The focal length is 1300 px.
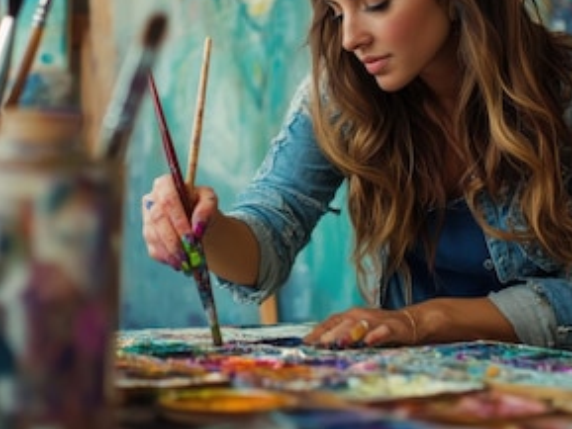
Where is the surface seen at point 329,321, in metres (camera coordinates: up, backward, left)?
(-0.13, -1.64, -0.05)

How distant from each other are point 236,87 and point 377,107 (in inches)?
58.1

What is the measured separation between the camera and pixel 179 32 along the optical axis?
11.6 ft

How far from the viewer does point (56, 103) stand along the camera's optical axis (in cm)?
171

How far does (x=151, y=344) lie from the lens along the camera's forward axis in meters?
1.53

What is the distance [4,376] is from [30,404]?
0.9 inches

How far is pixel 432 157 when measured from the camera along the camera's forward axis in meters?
2.10

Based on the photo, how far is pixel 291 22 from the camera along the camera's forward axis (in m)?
3.64

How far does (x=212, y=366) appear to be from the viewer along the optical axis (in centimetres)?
131

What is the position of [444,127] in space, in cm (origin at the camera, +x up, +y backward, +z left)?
(14, -211, -26)

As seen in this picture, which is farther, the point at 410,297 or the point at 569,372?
the point at 410,297

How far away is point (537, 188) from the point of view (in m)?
1.91

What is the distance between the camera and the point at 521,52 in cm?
202

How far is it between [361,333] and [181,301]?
1947mm

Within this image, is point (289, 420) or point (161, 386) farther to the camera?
point (161, 386)

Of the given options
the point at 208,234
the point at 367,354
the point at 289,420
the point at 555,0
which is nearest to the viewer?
the point at 289,420

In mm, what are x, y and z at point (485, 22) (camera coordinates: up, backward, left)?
(300, -2026, -313)

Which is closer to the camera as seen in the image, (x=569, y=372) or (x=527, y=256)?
(x=569, y=372)

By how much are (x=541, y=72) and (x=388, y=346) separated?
2.17ft

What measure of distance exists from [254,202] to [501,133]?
41 centimetres

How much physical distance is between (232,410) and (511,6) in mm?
1209

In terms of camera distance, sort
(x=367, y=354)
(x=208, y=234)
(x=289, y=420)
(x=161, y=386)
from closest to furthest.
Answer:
(x=289, y=420) → (x=161, y=386) → (x=367, y=354) → (x=208, y=234)

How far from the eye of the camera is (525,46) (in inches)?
80.5
